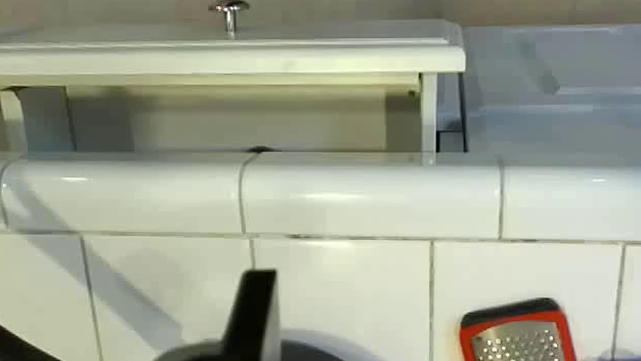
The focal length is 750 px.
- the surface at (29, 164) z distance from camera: 19.0 in
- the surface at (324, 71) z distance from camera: 19.0 in
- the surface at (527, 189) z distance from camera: 17.0 in
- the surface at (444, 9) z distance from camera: 54.5 in
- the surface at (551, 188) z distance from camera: 16.9 in
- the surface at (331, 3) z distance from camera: 55.7 in
